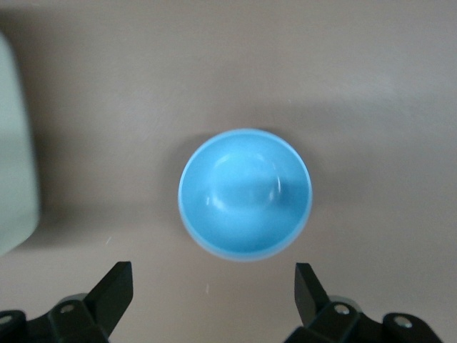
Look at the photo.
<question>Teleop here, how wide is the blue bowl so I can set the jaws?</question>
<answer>Approximately 13.5 centimetres.</answer>
